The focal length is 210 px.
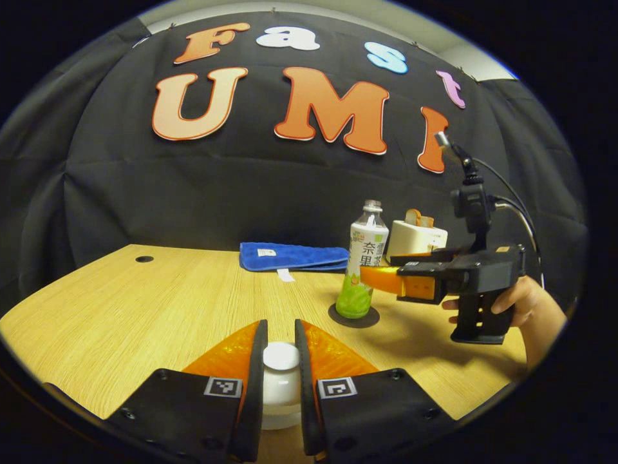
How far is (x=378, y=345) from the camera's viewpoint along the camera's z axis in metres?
0.26

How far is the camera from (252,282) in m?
0.45

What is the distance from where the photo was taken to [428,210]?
0.69 metres

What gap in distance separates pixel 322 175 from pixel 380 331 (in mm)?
509

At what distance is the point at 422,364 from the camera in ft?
0.67

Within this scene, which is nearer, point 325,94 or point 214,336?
point 214,336

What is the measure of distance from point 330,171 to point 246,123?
1.020 feet

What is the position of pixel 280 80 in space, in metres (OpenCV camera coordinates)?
(-0.068, -0.566, 0.497)

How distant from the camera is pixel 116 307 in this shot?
0.21m

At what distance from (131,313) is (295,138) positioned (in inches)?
25.44

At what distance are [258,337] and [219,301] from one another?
27.5cm

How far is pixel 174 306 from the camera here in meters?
0.29

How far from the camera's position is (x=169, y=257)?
51.1 centimetres

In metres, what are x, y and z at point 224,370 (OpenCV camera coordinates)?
(-0.040, 0.082, 0.076)

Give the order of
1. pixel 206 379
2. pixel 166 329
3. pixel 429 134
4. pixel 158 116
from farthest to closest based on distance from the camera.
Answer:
pixel 429 134 > pixel 158 116 > pixel 166 329 > pixel 206 379

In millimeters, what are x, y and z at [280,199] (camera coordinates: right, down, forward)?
(-86, -114, 621)

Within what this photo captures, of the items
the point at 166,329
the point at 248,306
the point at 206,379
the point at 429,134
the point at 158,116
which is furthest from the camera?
the point at 429,134

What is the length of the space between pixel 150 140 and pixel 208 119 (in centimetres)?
20.7

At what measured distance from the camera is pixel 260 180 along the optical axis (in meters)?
0.59

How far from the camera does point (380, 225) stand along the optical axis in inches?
11.67

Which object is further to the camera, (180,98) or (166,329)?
(180,98)

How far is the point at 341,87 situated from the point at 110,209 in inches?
36.42

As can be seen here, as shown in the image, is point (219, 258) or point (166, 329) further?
point (219, 258)
